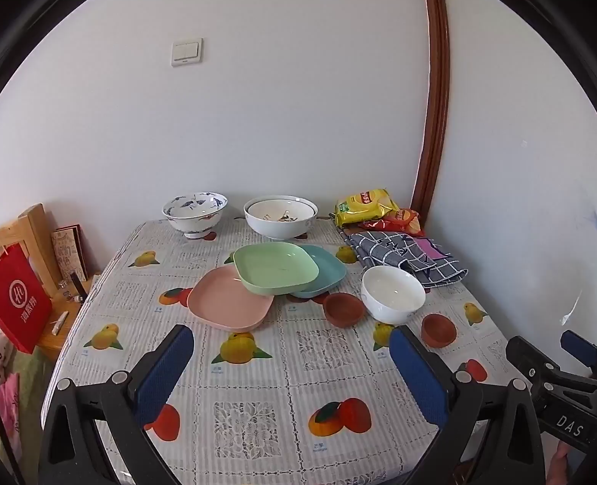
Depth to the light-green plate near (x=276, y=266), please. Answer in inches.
roughly 17.7in

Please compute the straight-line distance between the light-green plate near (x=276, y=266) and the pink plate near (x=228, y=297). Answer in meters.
roughly 0.110m

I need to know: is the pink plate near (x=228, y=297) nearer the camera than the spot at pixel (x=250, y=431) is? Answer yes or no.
no

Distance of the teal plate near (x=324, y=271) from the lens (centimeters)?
roughly 48.5cm

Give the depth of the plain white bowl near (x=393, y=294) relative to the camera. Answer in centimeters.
roughly 41.0cm

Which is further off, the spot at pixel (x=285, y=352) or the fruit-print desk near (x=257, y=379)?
the spot at pixel (x=285, y=352)

